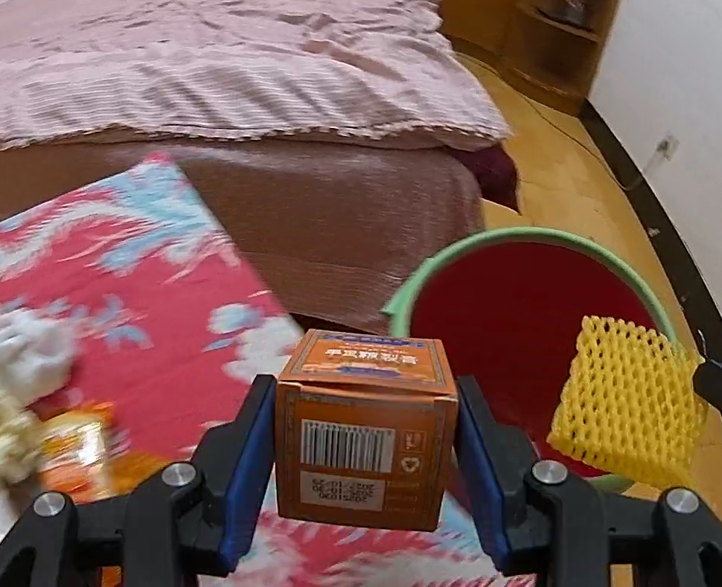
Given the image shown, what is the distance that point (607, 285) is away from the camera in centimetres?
37.8

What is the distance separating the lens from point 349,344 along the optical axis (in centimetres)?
12.8

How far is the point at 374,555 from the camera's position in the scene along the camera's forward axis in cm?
19.1

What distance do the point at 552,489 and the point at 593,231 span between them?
1.515 metres

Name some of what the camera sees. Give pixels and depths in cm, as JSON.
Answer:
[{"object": "bucket", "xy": [533, 243], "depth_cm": 39.1}, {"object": "worktop", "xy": [138, 254], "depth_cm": 31.0}, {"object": "orange wrapper", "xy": [79, 448], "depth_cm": 18.5}]

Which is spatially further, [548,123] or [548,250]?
[548,123]

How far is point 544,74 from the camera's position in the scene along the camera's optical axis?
84.76 inches

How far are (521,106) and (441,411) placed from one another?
2.297m

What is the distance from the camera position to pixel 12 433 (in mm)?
169

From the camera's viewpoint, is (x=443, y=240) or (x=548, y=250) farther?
(x=443, y=240)

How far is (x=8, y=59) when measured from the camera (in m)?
0.795

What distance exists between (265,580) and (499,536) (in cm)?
15.7

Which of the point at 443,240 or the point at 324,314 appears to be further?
the point at 324,314

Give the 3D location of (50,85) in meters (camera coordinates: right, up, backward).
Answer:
(-0.589, 0.380, -0.648)

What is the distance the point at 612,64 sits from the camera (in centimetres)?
171.4

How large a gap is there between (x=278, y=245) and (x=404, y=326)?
427 millimetres

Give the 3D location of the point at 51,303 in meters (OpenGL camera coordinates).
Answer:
(-0.217, -0.010, -0.268)

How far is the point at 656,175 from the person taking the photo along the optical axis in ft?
4.525
